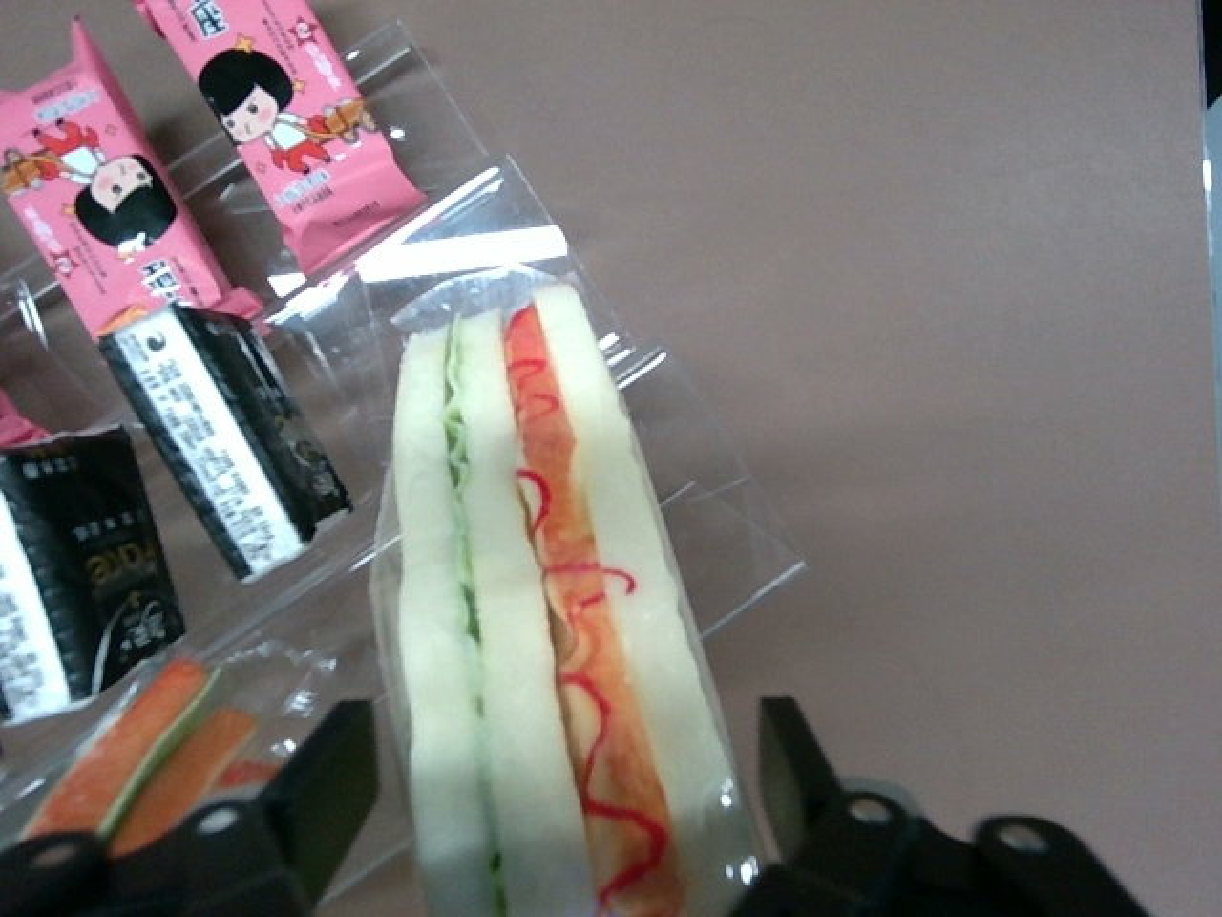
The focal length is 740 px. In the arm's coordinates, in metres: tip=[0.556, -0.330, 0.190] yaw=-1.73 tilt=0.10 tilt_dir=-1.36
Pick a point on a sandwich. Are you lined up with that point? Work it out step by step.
Sandwich: pixel (554, 631)
Spot straight below the gripper: (573, 712)
Error right in the picture: about -0.003 m
Error up in the picture: about 0.026 m
Picture right, in the arm's axes = (cos(yaw), sin(yaw)) = (cos(-1.73), sin(-1.73)) = (-0.159, -0.987)
Picture up, in the arm's axes = (-sin(yaw), cos(yaw)) = (0.987, -0.159)
Move = error right * picture right + error up * picture up = -0.003 * (-0.159, -0.987) + 0.026 * (0.987, -0.159) = (0.026, -0.001) m
Target = tip + move = (0.556, -0.330) + (0.026, -0.001) = (0.582, -0.331) m
Length of the move = sqrt(0.026^2 + (-0.001)^2) = 0.026 m
Lined up (within 0.02 m)? 0.026 >= 0.02, so no
